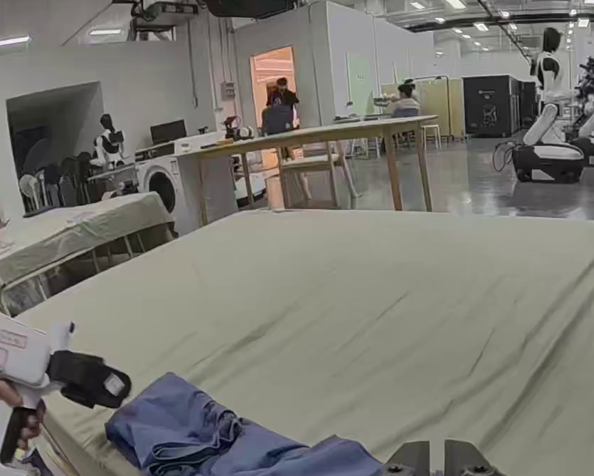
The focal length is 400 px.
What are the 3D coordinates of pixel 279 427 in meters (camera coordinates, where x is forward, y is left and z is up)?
(0.461, 0.032, -0.224)

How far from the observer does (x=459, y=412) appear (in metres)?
0.406

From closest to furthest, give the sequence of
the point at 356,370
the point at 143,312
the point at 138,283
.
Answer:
1. the point at 356,370
2. the point at 143,312
3. the point at 138,283

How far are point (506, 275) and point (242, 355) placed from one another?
20.56 inches

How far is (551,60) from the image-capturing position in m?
2.938

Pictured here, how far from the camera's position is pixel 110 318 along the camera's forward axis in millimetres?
924

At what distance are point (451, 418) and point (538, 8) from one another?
376.83 inches

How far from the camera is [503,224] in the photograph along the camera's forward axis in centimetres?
104.1

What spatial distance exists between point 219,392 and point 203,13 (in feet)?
28.576

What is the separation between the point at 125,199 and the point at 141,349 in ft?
6.315

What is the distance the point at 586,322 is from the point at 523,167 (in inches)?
134.69

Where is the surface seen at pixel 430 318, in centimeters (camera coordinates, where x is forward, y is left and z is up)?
(62.3, -21.5, -13.2)

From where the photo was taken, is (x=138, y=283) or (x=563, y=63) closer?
(x=138, y=283)

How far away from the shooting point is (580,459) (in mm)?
284

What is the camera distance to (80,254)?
80.18 inches

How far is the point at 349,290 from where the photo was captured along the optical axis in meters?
0.803

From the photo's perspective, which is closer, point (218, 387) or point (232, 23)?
point (218, 387)

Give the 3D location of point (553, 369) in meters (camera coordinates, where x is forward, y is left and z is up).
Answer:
(0.421, -0.319, -0.170)

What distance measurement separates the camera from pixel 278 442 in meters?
0.415

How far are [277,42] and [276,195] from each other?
4.347 metres

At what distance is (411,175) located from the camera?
4.838 metres

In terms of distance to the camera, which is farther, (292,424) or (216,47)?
(216,47)

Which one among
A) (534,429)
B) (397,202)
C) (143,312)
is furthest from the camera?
(397,202)
